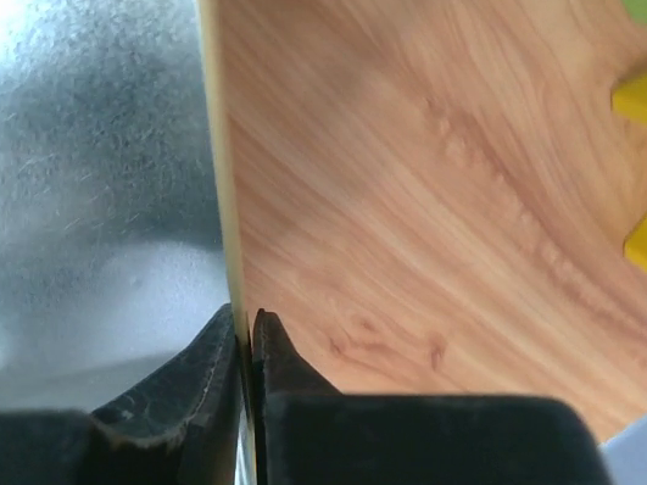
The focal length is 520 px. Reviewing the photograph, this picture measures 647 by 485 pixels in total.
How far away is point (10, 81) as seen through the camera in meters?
0.126

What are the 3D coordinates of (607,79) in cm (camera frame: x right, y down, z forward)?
(8.9, -5.1, 17.6)

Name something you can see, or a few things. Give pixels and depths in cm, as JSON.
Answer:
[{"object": "tin", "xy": [26, 245], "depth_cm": 14.9}]

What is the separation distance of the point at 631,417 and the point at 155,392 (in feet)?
0.941

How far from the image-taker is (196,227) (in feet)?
0.530

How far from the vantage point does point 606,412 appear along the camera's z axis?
0.916ft

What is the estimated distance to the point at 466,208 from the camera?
18.7cm

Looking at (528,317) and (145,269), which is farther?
(528,317)

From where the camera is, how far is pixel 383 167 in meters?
0.169

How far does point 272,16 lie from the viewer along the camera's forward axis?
0.137 m

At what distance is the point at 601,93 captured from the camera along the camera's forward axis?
0.178 metres

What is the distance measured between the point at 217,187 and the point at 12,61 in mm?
63

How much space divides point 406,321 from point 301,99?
99mm

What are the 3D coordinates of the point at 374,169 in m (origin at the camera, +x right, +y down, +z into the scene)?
(0.016, -0.023, 0.169)

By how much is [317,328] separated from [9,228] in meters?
0.110

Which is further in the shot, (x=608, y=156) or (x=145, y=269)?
(x=608, y=156)

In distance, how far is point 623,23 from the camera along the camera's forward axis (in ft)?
0.549

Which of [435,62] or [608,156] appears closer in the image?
[435,62]
